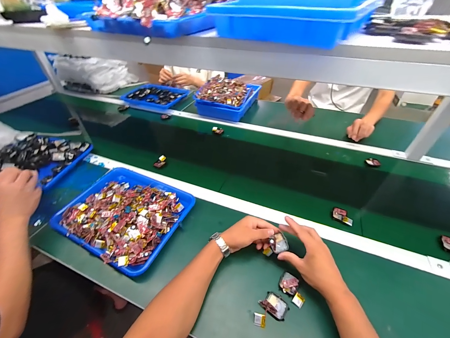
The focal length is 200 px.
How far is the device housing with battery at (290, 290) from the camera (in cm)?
42.7
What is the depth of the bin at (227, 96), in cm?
105.1
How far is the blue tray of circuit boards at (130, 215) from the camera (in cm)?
56.7
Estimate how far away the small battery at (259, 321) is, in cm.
39.0
